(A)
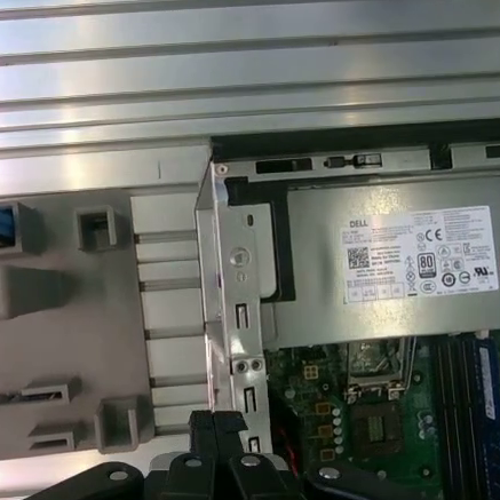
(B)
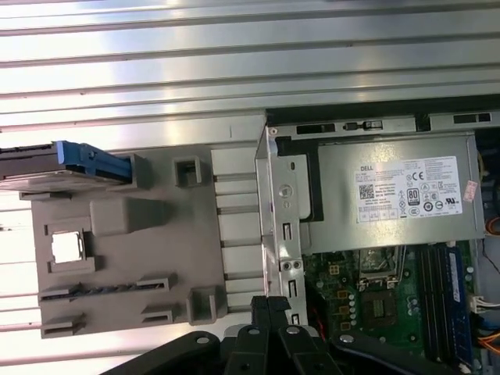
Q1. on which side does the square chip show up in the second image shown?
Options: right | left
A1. right

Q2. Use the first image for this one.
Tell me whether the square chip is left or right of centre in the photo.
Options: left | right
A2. right

